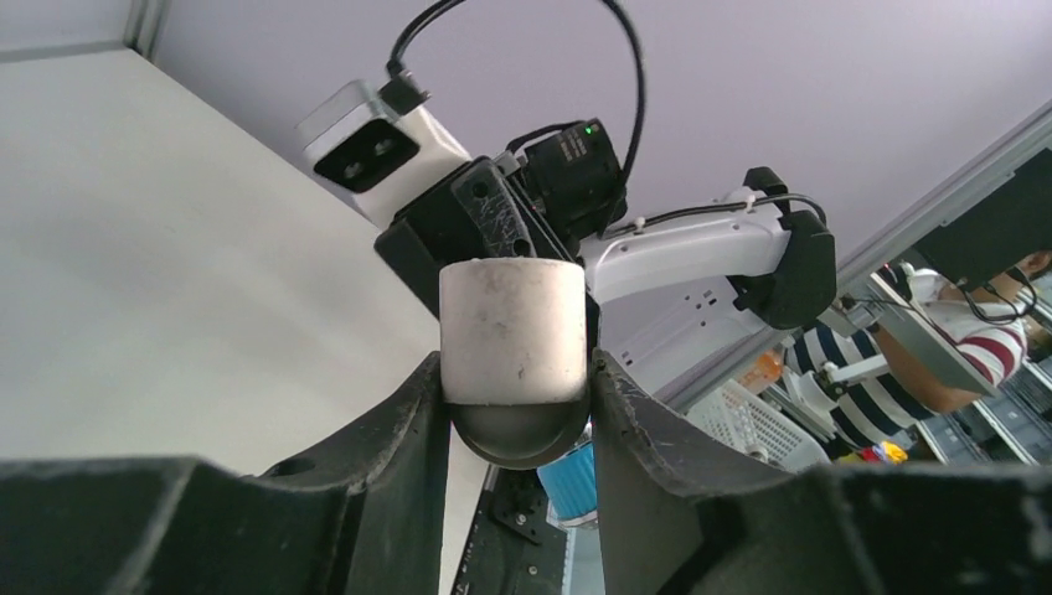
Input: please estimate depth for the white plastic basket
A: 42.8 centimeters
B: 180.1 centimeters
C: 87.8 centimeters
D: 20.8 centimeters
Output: C
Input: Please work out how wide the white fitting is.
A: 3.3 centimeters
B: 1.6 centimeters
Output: A
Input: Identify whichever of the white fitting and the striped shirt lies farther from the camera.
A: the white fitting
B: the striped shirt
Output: B
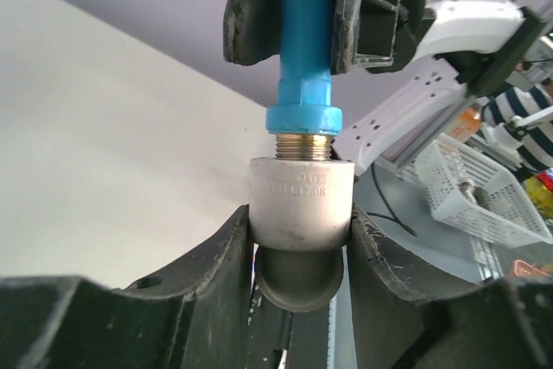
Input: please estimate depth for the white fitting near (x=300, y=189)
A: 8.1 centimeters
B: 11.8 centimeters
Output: B
